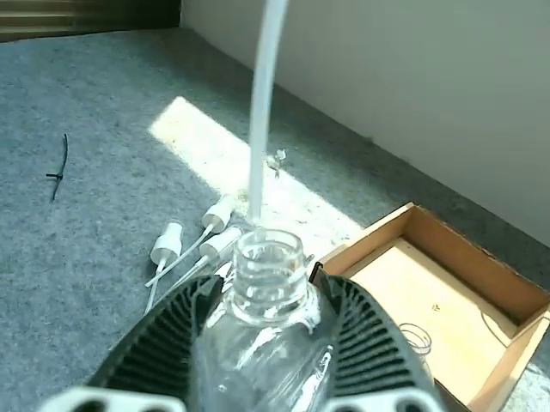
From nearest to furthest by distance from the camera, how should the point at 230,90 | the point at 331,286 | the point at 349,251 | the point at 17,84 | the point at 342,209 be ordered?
the point at 331,286 → the point at 349,251 → the point at 342,209 → the point at 17,84 → the point at 230,90

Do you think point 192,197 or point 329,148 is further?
point 329,148

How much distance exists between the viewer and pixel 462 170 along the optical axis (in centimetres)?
49.8

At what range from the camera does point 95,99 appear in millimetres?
507

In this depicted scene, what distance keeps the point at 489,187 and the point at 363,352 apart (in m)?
0.463

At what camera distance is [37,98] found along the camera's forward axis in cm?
48.1

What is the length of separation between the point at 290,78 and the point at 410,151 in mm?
230

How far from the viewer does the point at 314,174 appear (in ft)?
1.566

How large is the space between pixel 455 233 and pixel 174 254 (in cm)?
26.5

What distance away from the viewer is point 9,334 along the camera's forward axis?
262 millimetres

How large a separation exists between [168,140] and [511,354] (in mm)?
411

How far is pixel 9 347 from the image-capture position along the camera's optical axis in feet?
0.837

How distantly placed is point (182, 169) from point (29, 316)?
20.9cm

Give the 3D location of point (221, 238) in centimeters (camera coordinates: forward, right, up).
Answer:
(34.1, -5.6, -2.8)

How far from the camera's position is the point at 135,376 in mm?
81

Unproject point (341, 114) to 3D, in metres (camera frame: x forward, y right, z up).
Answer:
(0.590, 0.087, 0.140)

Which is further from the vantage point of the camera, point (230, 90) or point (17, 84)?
point (230, 90)

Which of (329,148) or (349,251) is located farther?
(329,148)

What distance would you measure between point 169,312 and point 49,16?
0.703 m

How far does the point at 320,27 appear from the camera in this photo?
56.0cm

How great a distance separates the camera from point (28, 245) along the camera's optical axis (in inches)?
12.53

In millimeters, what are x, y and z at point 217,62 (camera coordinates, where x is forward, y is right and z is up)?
(680, -117, 253)

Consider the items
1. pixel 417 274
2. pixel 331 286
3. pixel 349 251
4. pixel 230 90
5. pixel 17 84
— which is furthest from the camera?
pixel 230 90
